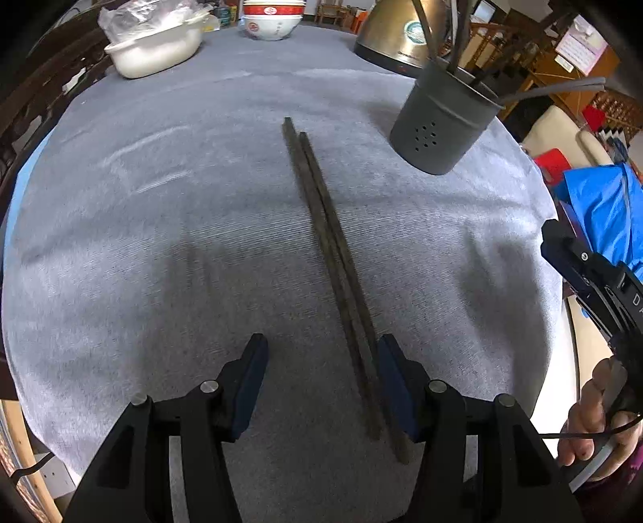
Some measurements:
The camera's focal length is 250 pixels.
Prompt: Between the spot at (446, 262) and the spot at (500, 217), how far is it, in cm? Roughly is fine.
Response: 12 centimeters

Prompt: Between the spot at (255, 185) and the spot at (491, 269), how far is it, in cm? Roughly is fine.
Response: 21 centimeters

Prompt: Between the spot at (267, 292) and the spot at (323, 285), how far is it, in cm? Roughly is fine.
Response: 3 centimeters

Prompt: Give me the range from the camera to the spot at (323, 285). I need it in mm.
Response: 144 millimeters

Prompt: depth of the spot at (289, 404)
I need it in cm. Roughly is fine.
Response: 12 centimeters

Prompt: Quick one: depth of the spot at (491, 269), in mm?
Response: 180 millimeters

